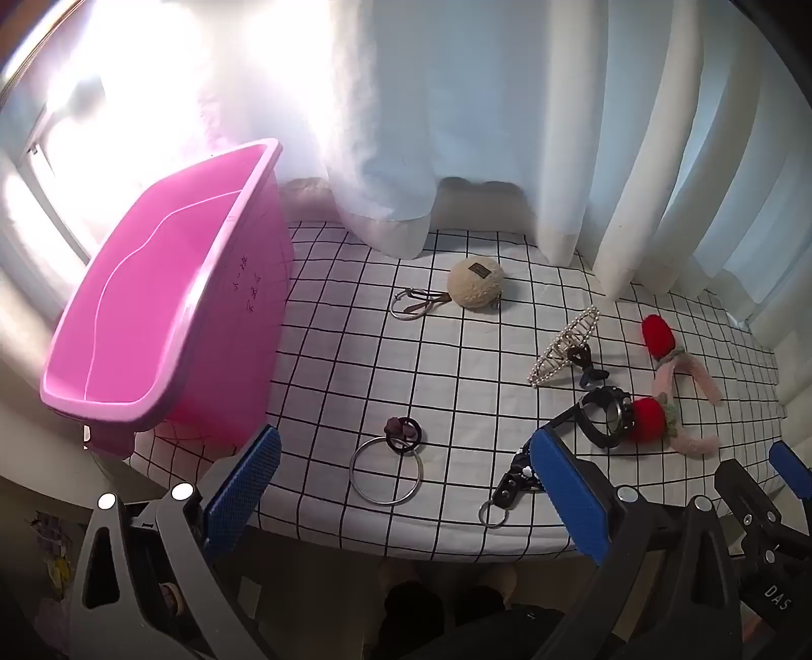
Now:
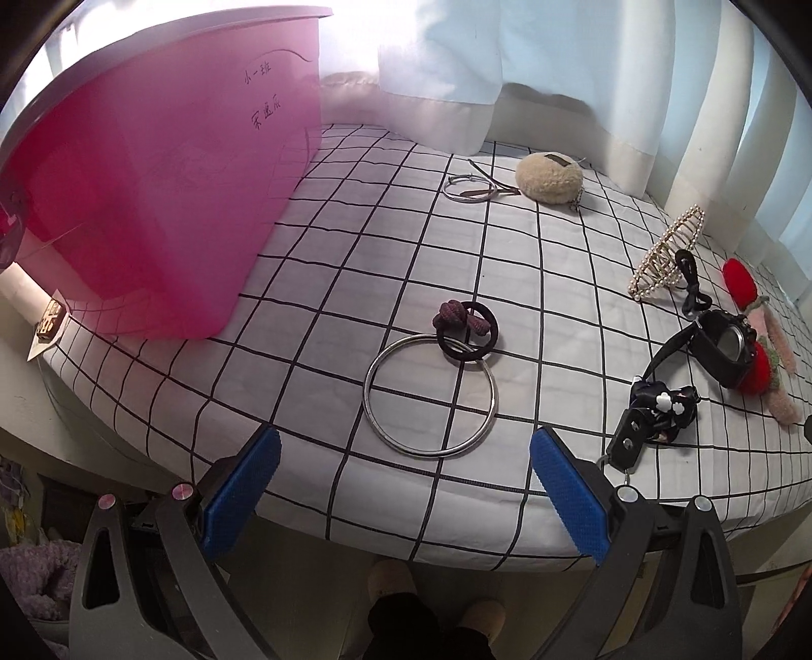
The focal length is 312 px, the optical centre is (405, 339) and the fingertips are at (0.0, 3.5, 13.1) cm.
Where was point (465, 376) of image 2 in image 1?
[404, 460]
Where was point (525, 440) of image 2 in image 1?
[439, 493]
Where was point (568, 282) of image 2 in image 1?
[477, 384]
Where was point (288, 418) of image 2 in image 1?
[311, 489]
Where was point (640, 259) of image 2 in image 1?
[544, 349]
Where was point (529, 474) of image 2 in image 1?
[440, 511]
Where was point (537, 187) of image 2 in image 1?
[461, 300]
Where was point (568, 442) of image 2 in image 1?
[465, 493]
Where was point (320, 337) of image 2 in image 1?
[321, 443]
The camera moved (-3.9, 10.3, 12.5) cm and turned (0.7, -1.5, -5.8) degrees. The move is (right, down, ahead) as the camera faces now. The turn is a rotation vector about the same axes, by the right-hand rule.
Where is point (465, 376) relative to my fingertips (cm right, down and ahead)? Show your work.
Match in image 1: (404, 460)
Lens distortion: too large to triangulate
Depth by eye ≈ 17.0 cm
Right of the camera = (x - centre x) · depth / focal length = (465 - 405) · 17.0 / 312 = 3.3 cm
Down from the camera = (y - centre y) · depth / focal length = (376 - 339) · 17.0 / 312 = 2.0 cm
From the fingertips = (right, down, depth) - fingertips = (3.3, 2.0, 17.0) - (0.0, 3.5, 13.1) = (3.3, -1.5, 3.9) cm
Between the fingers? no
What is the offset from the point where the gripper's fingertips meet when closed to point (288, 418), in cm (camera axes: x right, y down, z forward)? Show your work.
Match in image 1: (311, 489)
Lens distortion: too large to triangulate
Depth by eye ≈ 15.7 cm
Right of the camera ≈ -6.4 cm
Down from the camera ≈ 4.2 cm
From the fingertips = (right, down, depth) - fingertips = (-6.4, 4.2, 15.7) - (0.0, 3.5, 13.1) = (-6.4, 0.7, 2.6) cm
Between the fingers? no
